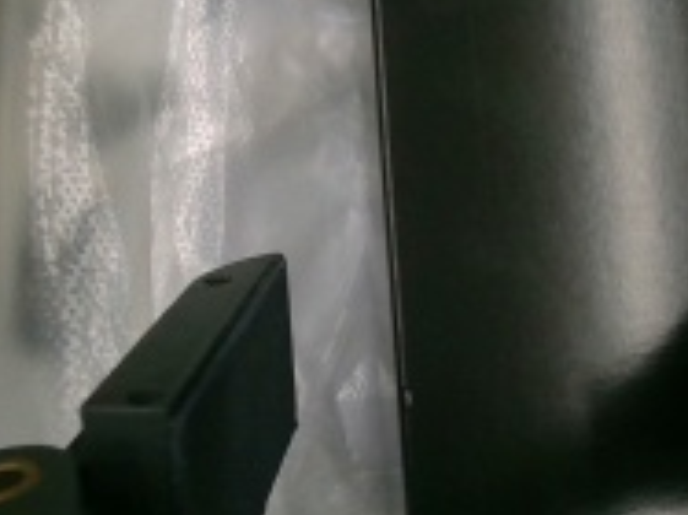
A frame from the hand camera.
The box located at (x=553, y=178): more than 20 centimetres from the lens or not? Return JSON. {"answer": false}
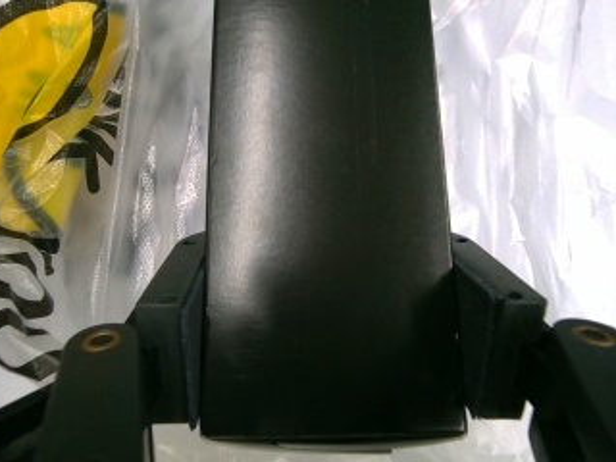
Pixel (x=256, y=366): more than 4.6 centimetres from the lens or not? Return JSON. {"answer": true}
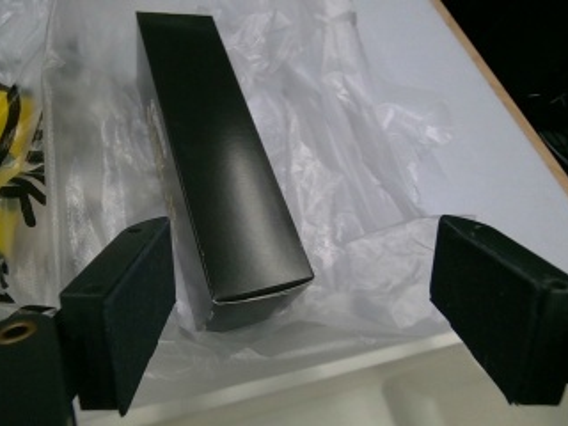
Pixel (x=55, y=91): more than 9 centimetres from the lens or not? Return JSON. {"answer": true}
